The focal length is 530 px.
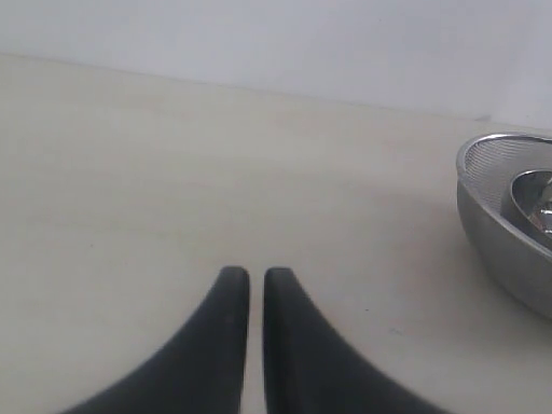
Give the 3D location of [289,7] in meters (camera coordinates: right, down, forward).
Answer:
(0.016, -0.232, 0.609)

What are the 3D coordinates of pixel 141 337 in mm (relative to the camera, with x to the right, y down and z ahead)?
(-80, 78, 322)

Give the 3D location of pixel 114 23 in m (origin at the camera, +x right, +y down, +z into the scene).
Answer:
(-0.191, -0.218, 0.618)

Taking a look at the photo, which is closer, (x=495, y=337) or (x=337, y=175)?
(x=495, y=337)

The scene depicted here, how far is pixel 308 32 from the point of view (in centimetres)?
62.8

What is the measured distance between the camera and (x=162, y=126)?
54.7 centimetres

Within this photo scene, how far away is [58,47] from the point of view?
63.6 cm

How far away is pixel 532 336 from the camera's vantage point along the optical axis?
38.0 centimetres

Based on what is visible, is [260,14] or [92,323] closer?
[92,323]

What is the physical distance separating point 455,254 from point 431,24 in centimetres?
31.3

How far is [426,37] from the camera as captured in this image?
634 mm

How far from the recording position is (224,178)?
482 millimetres

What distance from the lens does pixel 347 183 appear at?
0.51 m

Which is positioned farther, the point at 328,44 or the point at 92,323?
the point at 328,44

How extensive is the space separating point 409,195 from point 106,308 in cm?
30.3

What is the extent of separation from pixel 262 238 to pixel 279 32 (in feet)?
1.03

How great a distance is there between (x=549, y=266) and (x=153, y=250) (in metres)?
0.26

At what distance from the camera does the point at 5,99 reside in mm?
539

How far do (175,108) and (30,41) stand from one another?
8.17 inches

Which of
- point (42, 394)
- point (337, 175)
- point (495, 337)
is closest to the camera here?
point (42, 394)

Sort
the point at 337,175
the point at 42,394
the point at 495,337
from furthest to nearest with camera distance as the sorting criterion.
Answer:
the point at 337,175 → the point at 495,337 → the point at 42,394

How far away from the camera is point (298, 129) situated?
59.3 centimetres

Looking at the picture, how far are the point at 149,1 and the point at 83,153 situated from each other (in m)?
0.23
